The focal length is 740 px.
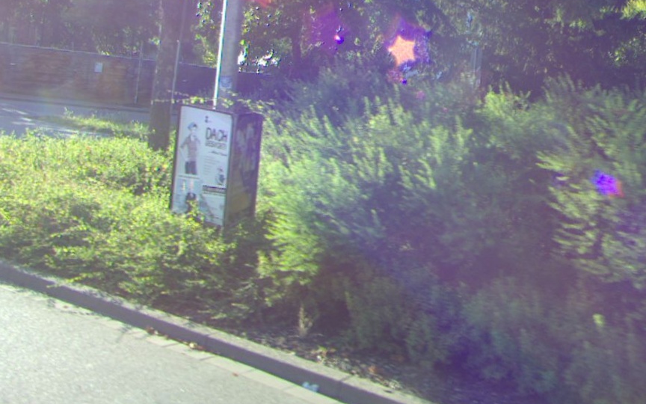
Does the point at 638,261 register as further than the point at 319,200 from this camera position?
No

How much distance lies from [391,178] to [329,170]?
57 centimetres

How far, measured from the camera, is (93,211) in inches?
267

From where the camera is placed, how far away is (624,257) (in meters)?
3.58

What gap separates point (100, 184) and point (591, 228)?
6015 mm

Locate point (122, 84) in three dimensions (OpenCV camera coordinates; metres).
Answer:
(-9.34, -5.50, 37.62)

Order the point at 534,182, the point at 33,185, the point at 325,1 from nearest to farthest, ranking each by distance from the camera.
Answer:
the point at 534,182 < the point at 33,185 < the point at 325,1

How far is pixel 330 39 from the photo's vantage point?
61.6ft

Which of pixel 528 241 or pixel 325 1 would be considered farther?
pixel 325 1

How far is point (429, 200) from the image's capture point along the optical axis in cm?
445

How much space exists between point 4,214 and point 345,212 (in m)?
3.12

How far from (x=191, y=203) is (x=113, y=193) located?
4.02ft

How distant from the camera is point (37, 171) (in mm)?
8542

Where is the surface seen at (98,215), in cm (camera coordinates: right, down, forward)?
(-176, 9, 645)

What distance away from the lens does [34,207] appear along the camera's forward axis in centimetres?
651

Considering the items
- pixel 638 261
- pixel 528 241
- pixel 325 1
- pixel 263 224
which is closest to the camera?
pixel 638 261

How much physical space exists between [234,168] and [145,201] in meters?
1.55

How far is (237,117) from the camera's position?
6095 mm

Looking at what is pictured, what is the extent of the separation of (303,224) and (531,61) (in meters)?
17.8

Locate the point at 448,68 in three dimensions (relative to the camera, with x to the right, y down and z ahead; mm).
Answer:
(4109, -4211, 23788)

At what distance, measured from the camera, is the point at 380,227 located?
4.70 meters

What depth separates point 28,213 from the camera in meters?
6.66

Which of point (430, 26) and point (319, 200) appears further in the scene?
point (430, 26)
